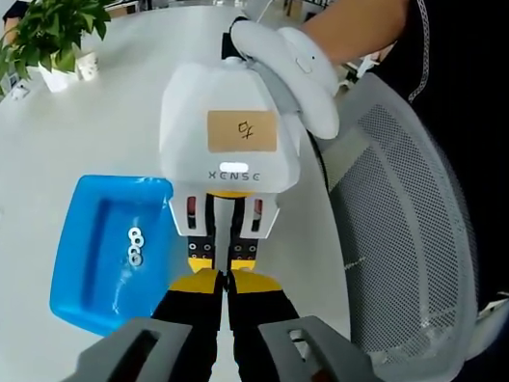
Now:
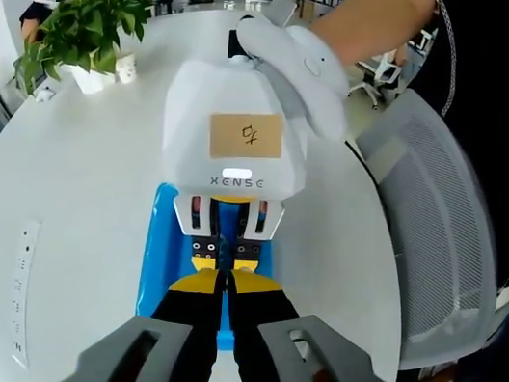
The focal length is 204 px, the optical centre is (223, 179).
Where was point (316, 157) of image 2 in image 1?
hidden
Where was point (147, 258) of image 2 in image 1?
[63, 246]
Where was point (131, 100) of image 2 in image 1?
[88, 98]
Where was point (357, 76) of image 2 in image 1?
[340, 74]
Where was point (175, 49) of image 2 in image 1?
[141, 46]
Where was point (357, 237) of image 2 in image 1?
[294, 242]
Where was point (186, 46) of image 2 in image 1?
[152, 42]
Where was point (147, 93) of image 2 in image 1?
[102, 90]
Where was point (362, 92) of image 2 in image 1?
[346, 90]
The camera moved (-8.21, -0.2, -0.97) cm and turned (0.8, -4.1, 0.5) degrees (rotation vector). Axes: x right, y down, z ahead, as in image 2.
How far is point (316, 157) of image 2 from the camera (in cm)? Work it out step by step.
Match in image 1: hidden, so can't triangulate
Estimated depth ≈ 30.9 cm
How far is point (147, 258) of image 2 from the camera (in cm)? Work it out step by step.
Match in image 1: (63, 246)
Lens distortion: too large to triangulate
Estimated depth ≈ 17.6 cm
